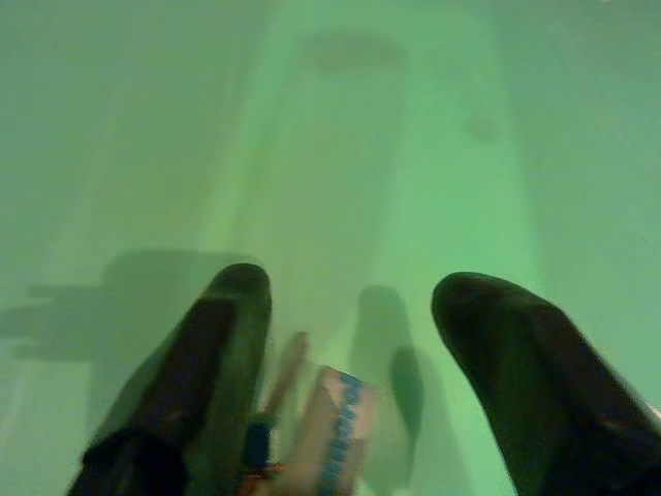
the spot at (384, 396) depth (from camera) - 12.8 centimetres
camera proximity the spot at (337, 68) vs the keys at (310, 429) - the keys at (310, 429)
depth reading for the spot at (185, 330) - 6.8 centimetres
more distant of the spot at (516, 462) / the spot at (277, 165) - the spot at (277, 165)
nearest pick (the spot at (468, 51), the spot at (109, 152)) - the spot at (109, 152)
